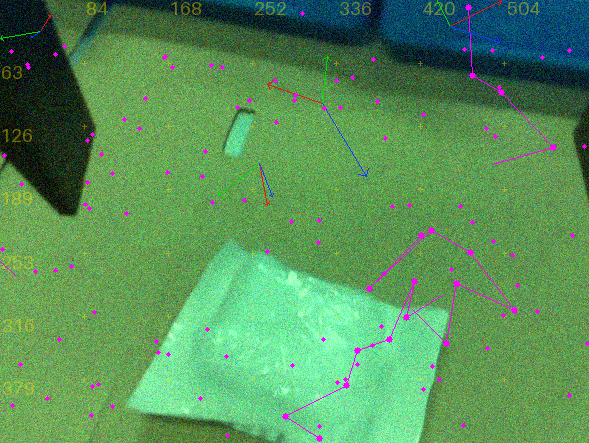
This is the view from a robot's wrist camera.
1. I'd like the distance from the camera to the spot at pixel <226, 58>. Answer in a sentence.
The distance from the camera to the spot at pixel <226, 58> is 32.3 cm.
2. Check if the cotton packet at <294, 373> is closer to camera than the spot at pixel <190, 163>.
yes
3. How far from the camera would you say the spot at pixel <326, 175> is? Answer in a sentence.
From the lens, the spot at pixel <326, 175> is about 28.5 cm away.
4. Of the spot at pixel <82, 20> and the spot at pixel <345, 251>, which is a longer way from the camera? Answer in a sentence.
Of the two, the spot at pixel <82, 20> and the spot at pixel <345, 251>, the farther is the spot at pixel <82, 20>.
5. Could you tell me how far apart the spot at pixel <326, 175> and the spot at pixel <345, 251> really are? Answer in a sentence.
The segment joining the spot at pixel <326, 175> and the spot at pixel <345, 251> has a length of 3.8 cm.
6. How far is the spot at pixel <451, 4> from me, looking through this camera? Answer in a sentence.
From where the picture was taken, the spot at pixel <451, 4> is about 28.5 cm away.
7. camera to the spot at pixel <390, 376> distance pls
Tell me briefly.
The spot at pixel <390, 376> sits 22.6 cm from the camera.
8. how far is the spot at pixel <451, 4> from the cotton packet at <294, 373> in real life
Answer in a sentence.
Going straight from the cotton packet at <294, 373> to the spot at pixel <451, 4> covers 16.8 cm.
